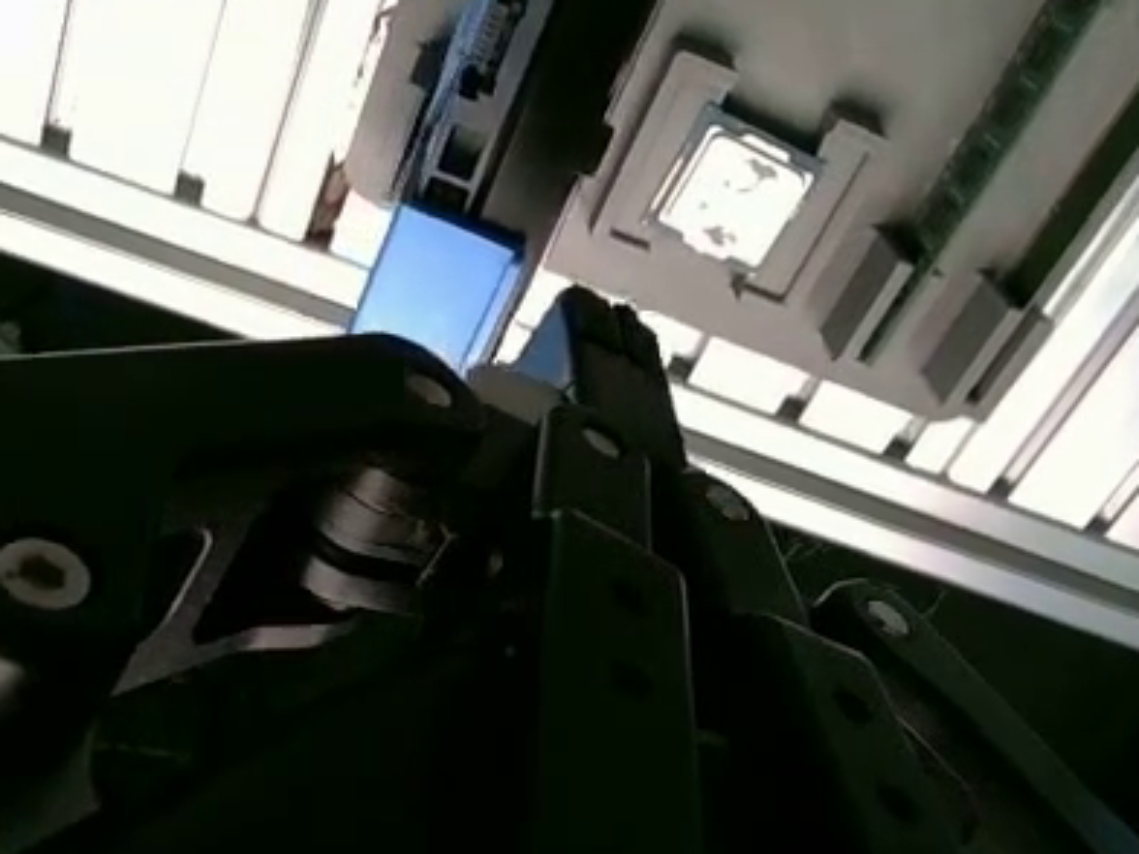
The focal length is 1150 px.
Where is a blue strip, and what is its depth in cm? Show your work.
Location: (443, 283)
Edges: (376, 263), (504, 309)
Size in pixels = sqrt((504 - 376)^2 + (309 - 263)^2) = 136 px
True size: about 2.1 cm
Depth = focal length * true size / size in pixels = 1150 * 2.1 / 136 = 17.8 cm
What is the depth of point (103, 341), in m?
1.29
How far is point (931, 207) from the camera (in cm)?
32.1
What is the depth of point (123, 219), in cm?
34.4
